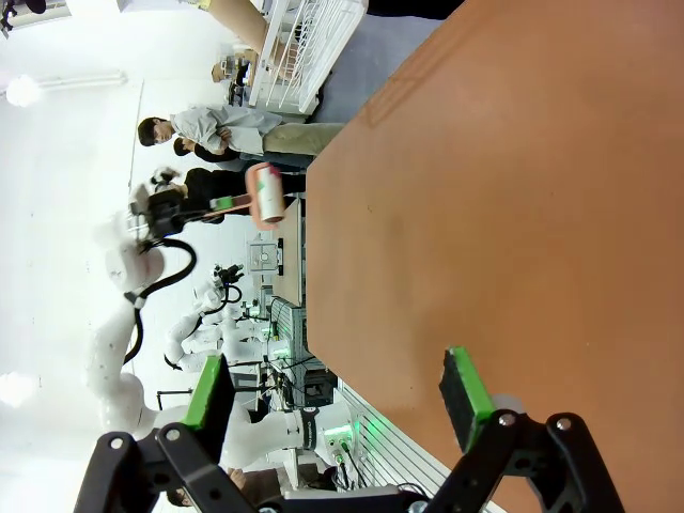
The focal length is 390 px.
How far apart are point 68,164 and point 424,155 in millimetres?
4680

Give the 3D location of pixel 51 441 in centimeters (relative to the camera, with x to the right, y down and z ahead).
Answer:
(-351.8, 215.1, 336.5)

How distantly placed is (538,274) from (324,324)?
2.621ft

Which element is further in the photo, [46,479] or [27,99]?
[27,99]

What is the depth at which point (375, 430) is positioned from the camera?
34.81 inches

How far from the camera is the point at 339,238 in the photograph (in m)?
0.939

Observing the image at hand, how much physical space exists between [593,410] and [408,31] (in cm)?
240.0

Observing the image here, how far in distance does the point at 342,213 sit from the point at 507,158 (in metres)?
0.573

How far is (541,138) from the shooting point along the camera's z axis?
31.7cm

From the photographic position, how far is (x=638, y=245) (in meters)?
0.223

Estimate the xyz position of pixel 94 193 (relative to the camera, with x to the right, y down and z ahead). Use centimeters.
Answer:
(-284.4, -80.3, 375.7)

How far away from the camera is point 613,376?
0.240 metres

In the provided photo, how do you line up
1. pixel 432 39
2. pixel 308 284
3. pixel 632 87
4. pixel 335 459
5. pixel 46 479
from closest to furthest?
pixel 632 87 → pixel 432 39 → pixel 335 459 → pixel 308 284 → pixel 46 479

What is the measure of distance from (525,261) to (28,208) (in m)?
5.023

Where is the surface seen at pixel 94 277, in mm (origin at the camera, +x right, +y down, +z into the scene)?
(-2786, 149, 3731)

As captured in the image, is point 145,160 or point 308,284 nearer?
point 308,284

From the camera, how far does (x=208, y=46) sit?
12.060 feet

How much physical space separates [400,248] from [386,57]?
229.3 cm

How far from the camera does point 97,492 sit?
68 mm

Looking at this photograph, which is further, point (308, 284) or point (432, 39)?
point (308, 284)

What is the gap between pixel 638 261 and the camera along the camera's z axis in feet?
0.733

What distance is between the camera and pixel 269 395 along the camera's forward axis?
2.924 meters

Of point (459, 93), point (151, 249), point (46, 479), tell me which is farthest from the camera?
point (46, 479)
